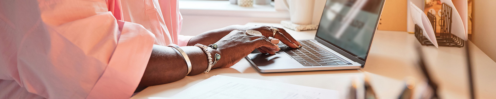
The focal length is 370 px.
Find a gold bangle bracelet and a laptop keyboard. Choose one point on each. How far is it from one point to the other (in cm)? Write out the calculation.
Gold bangle bracelet: at (183, 56), depth ≈ 71.5 cm
Laptop keyboard: at (311, 55), depth ≈ 90.7 cm
Gap across the image ≈ 27.6 cm
Depth gap = 90.7 − 71.5 = 19.2 cm
Distance = √(gap across the image² + depth gap²) = √(27.6² + 19.2²) = 33.6 cm
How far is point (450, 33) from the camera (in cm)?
108.0
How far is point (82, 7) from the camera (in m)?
0.627
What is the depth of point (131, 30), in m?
0.653
